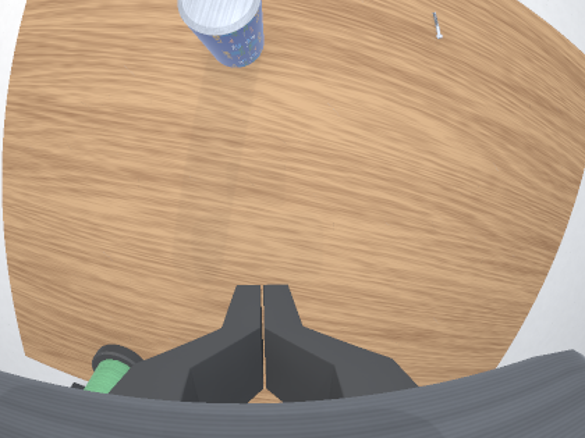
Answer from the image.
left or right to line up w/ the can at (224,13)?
left

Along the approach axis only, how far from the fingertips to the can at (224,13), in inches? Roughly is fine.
approximately 5 in

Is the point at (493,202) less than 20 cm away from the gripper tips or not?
no

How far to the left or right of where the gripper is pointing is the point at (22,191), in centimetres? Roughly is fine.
31 cm left

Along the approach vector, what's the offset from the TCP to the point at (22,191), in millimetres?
approximately 261 mm

